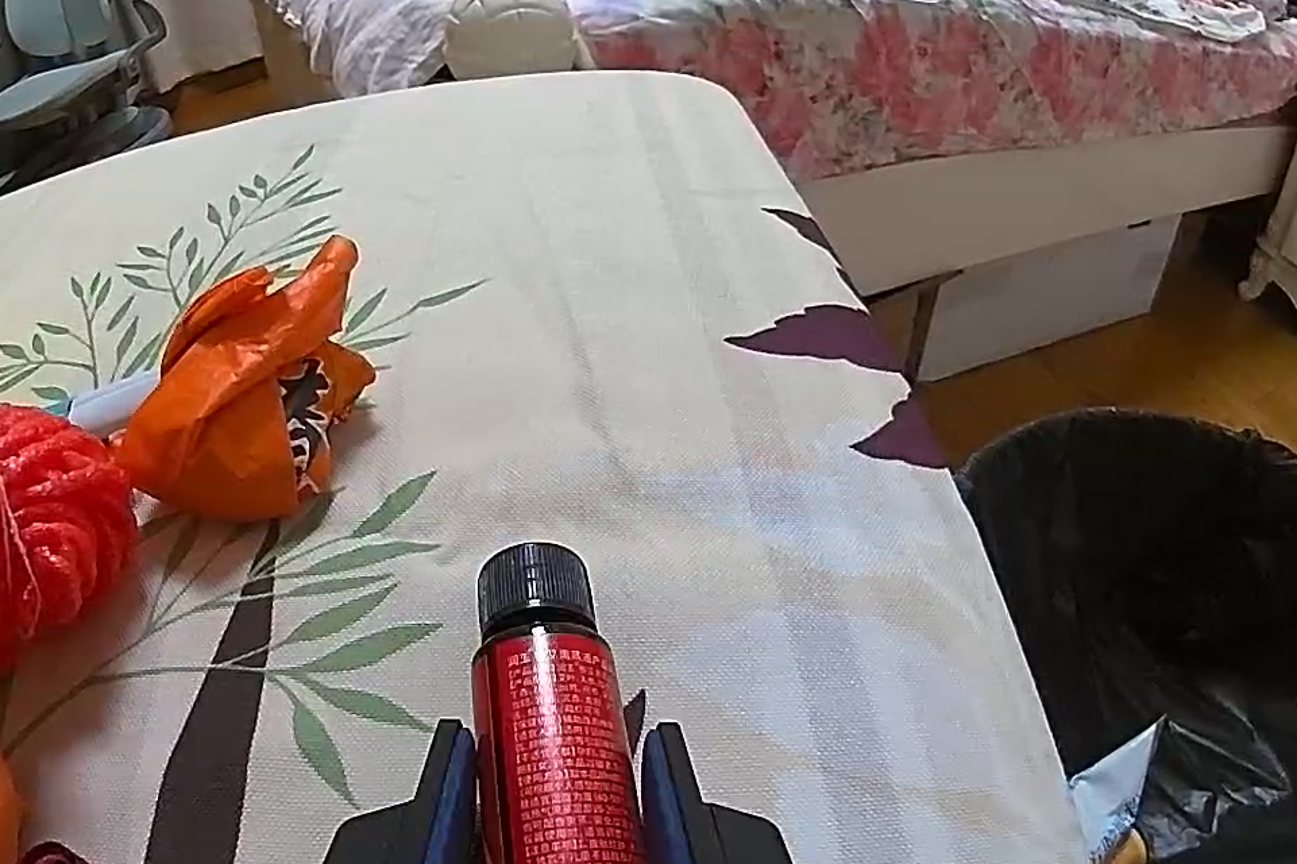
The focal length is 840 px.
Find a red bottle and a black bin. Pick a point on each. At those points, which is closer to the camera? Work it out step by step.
Red bottle: pixel (555, 767), depth ≈ 10.8 cm
Black bin: pixel (1177, 566), depth ≈ 29.7 cm
Compare the depths: 10.8 < 29.7
Answer: red bottle
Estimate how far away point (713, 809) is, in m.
0.097
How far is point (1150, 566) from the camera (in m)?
0.303
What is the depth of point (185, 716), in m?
0.141
